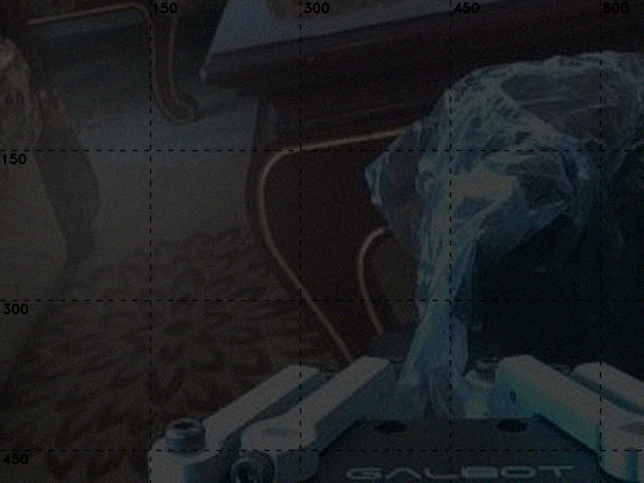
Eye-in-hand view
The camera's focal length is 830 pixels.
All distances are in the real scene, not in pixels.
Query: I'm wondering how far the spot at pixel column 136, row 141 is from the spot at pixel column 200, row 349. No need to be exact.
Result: 0.9 m
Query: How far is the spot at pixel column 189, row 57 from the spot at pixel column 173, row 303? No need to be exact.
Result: 1.1 m
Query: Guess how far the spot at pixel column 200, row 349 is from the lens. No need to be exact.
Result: 1.2 m
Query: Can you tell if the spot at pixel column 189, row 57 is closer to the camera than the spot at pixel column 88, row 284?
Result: no
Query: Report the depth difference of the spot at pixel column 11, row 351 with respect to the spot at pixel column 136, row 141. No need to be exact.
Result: -0.8 m
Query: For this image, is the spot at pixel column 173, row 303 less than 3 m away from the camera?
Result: yes
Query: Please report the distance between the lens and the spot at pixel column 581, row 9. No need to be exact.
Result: 0.6 m
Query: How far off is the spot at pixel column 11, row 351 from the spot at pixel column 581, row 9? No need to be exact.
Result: 0.9 m
